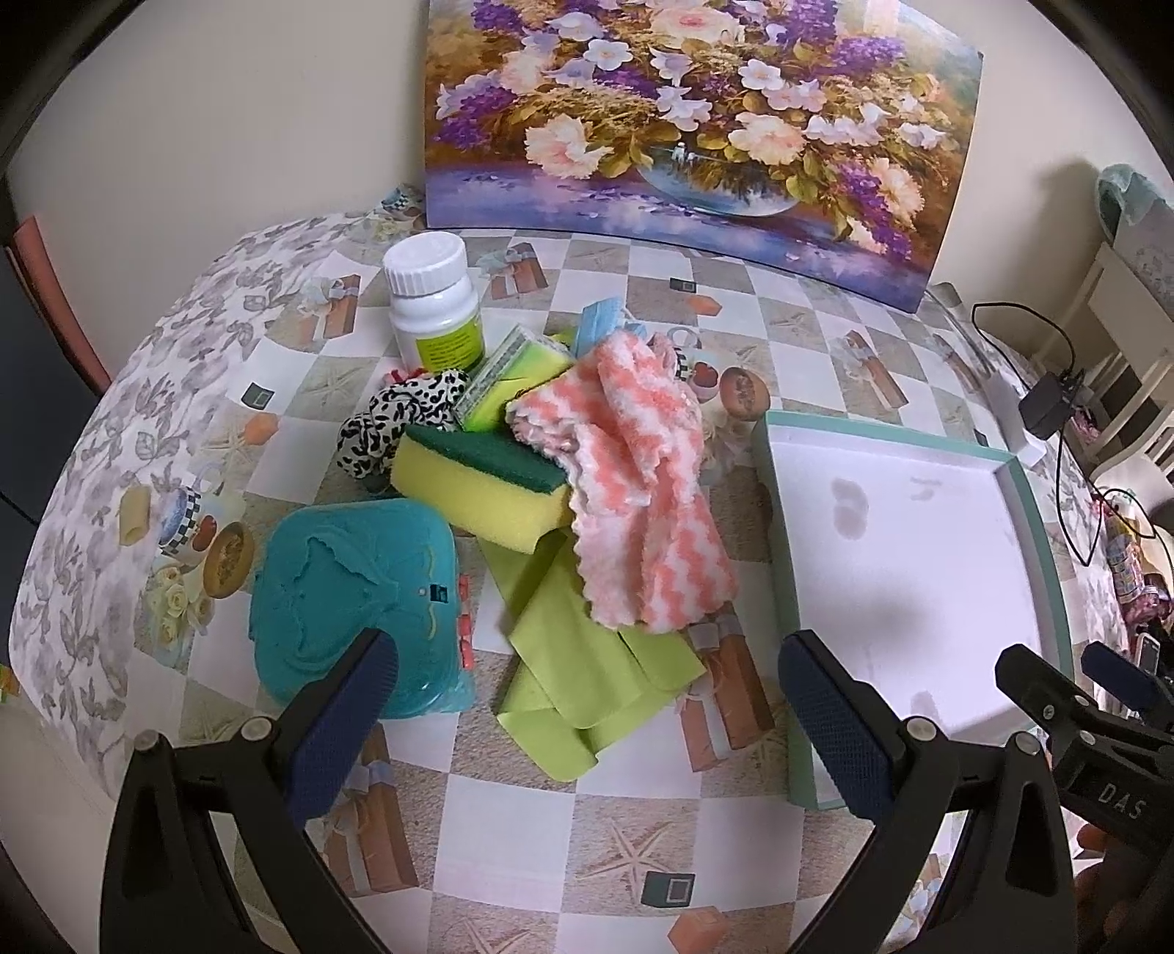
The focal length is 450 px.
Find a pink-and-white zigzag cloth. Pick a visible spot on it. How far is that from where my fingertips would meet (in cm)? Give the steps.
Where the fingertips would meet: pixel (584, 621), depth ≈ 13.1 cm
Pink-and-white zigzag cloth: pixel (621, 425), depth ≈ 19.5 cm
Ahead = object depth - fingertip depth = 19.5 - 13.1 = 6.4 cm
Right of the fingertips ≈ 1.6 cm
Down from the fingertips ≈ -6.9 cm
Distance = sqrt(ahead^2 + right^2 + down^2) = sqrt(6.4^2 + 1.6^2 + (-6.9)^2) = 9.5 cm
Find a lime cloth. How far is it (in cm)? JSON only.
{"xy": [588, 684], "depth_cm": 19.8}
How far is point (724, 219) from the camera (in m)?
0.39
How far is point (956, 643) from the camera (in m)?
0.22
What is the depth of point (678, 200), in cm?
38.1
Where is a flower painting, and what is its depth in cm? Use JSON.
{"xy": [776, 157], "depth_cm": 32.4}
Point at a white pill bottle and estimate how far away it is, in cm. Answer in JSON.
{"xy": [434, 296], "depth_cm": 23.1}
